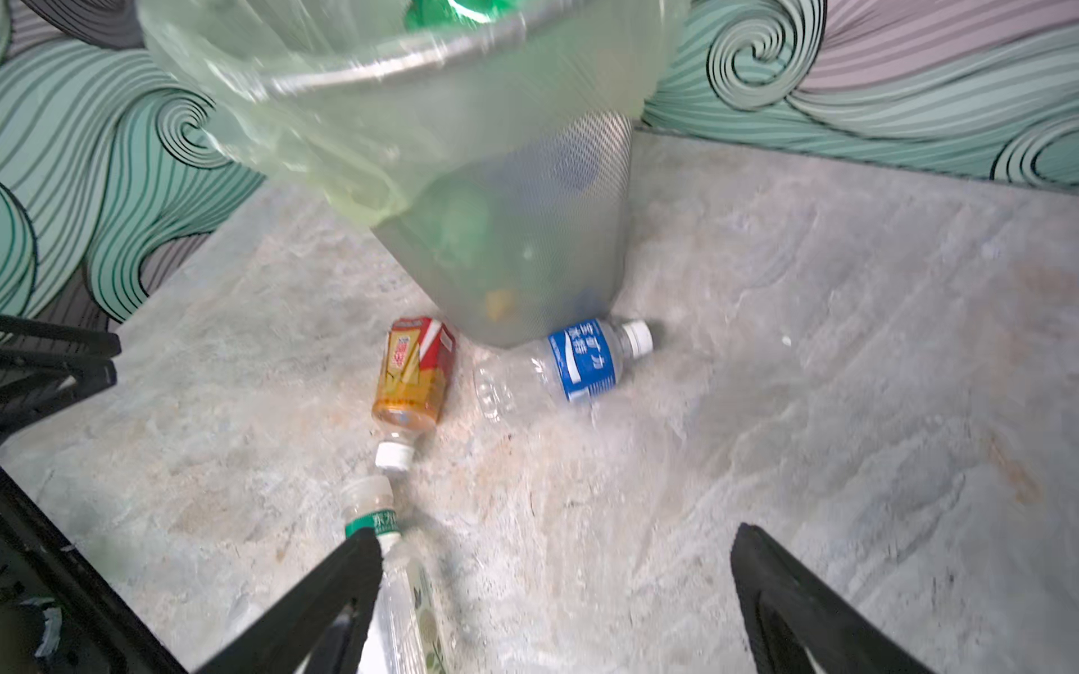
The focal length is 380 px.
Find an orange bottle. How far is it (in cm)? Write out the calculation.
Pixel: (417, 363)
Endpoints: (378, 386), (442, 401)
Size in pixels = √((442 − 378)² + (401 − 386)²) = 66 px
Actual size ≈ 5.9 cm
Depth = focal length × actual size / size in pixels = 380 × 5.9 / 66 = 34.0 cm
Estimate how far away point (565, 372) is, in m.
0.318
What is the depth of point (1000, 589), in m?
0.258
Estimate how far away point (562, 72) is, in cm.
16.9
